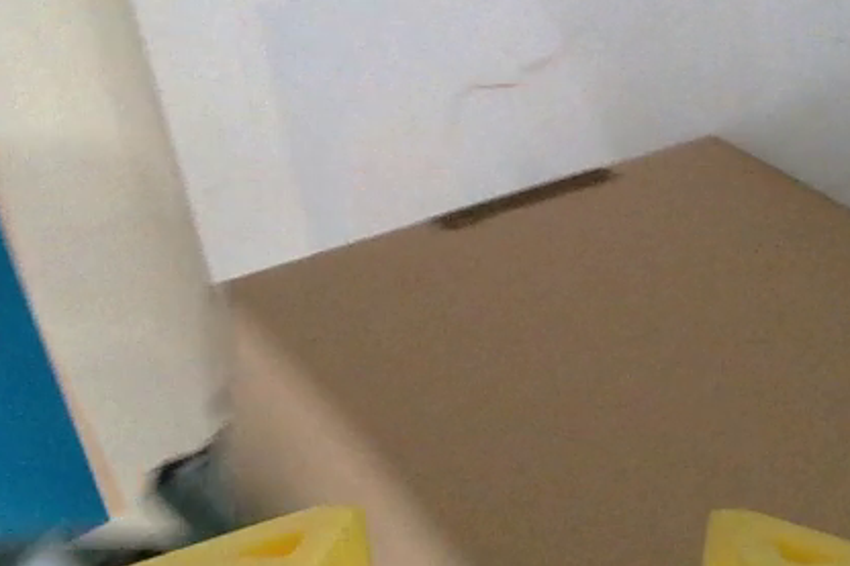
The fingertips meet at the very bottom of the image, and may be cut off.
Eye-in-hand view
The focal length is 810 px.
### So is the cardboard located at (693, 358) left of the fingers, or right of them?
Right

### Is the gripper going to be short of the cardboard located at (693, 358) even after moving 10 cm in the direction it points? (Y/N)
N

